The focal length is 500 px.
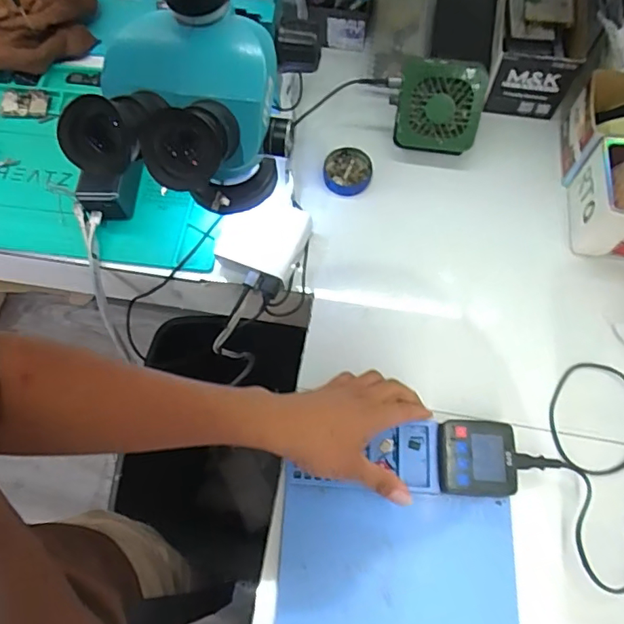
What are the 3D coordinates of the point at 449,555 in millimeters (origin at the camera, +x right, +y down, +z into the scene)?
(130, 231, 477)

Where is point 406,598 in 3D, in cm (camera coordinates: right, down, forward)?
(8.8, 26.7, 46.9)

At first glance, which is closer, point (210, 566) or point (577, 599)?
point (577, 599)

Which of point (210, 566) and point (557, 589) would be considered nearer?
point (557, 589)

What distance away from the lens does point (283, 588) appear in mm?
472

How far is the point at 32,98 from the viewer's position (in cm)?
69.8

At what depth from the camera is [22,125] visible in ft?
2.278

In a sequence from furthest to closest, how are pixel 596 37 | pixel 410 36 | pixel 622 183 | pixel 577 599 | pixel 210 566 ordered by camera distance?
pixel 210 566 → pixel 410 36 → pixel 596 37 → pixel 622 183 → pixel 577 599

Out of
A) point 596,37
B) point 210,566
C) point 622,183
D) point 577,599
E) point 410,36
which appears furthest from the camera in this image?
point 210,566

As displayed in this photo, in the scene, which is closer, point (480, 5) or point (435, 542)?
point (435, 542)

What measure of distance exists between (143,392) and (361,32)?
59.2 cm

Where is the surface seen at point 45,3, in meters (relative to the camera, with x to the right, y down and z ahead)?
(-0.367, -0.424, 0.691)

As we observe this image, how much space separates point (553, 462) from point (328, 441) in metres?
0.234

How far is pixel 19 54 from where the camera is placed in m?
0.687

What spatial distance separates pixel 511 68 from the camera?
601 mm

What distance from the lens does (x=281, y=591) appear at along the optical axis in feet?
1.547

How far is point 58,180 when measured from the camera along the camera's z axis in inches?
26.01

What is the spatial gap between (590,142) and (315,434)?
45.0 centimetres

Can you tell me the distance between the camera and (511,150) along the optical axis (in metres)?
0.646

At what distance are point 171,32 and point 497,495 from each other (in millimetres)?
490

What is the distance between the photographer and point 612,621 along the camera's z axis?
0.451 m

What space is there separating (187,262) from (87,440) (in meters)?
0.267

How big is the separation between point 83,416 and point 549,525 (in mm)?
428
